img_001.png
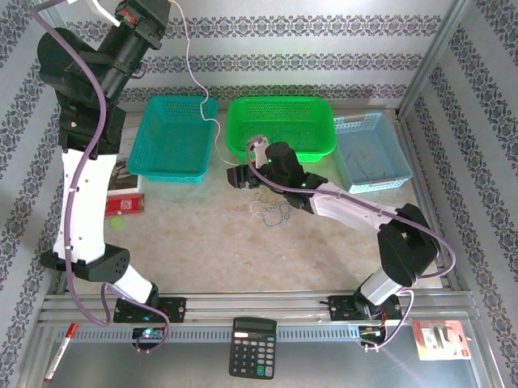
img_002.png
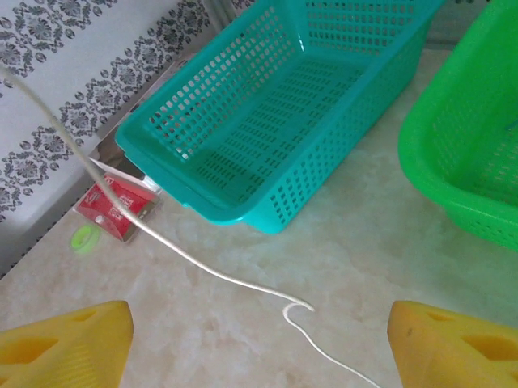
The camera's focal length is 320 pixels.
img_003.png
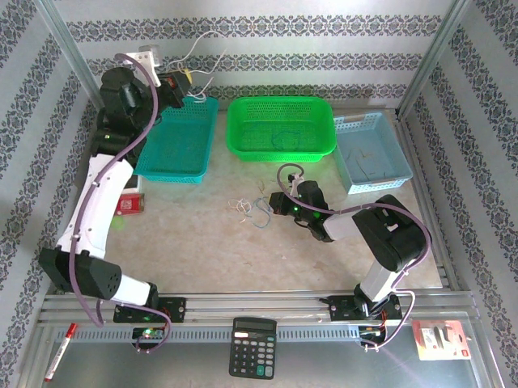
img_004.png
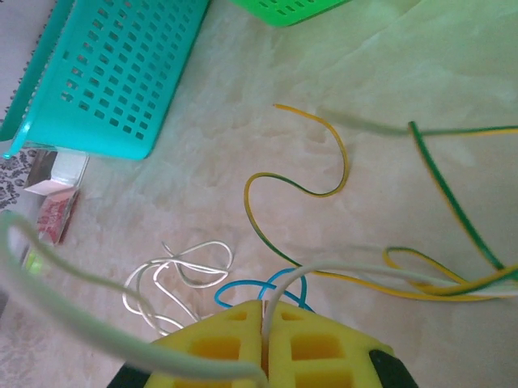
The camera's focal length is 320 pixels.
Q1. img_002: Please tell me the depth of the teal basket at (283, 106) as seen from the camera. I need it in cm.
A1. 46.3

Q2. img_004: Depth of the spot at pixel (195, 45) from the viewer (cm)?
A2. 32.6

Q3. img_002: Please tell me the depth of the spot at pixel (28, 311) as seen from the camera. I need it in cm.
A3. 43.4

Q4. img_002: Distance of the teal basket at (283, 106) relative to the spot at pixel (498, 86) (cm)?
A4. 25.4

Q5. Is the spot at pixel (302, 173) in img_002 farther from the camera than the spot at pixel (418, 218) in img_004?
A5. yep

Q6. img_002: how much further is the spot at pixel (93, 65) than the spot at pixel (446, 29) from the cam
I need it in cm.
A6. 11.6

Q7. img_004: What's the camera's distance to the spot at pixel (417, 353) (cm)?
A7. 10.8

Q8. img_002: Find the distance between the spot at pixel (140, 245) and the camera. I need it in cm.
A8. 42.3

